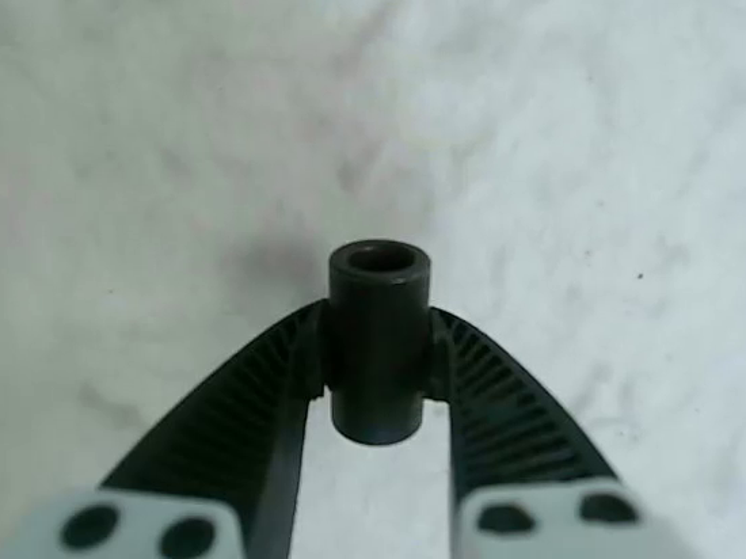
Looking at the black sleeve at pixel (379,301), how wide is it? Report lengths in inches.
Approximately 0.7 in
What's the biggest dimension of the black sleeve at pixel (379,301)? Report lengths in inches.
Approximately 1.6 in
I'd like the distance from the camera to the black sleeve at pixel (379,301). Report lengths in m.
Approximately 0.113 m
